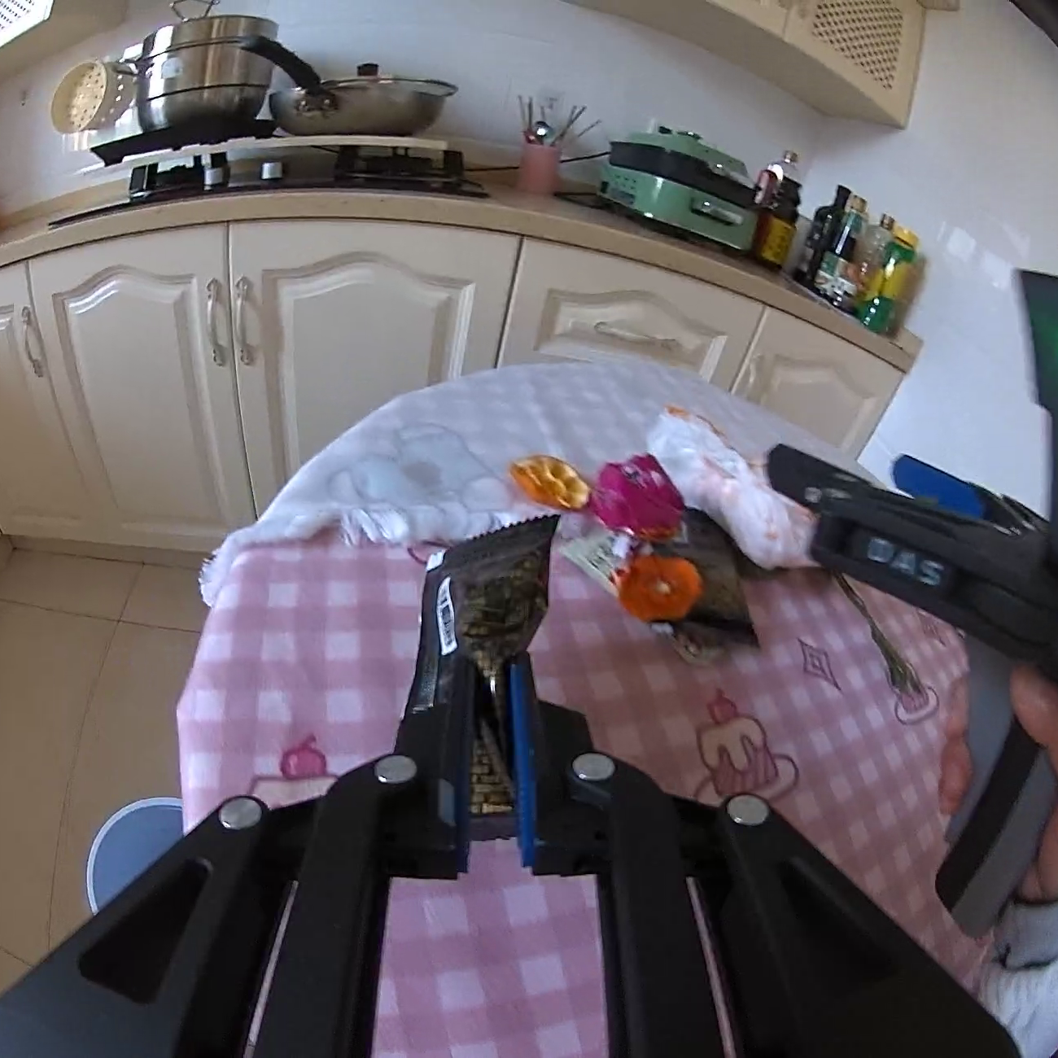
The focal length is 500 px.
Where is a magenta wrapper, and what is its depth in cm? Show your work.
Pixel: (634, 497)
Opposite edges: (592, 482), (685, 508)
Apparent size = sqrt((685 - 592)^2 + (508 - 482)^2) = 97 px
Real size: about 4.1 cm
Distance from the camera = focal length * real size / apparent size = 500 * 4.1 / 97 = 21.1 cm
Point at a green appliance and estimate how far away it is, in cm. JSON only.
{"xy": [679, 180], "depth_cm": 62.5}
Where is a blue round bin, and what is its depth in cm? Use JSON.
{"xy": [137, 847], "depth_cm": 45.5}
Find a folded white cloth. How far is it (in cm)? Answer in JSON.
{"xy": [451, 456], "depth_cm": 26.7}
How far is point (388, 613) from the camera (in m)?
0.191
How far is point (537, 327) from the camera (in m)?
0.684
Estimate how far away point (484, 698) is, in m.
0.117
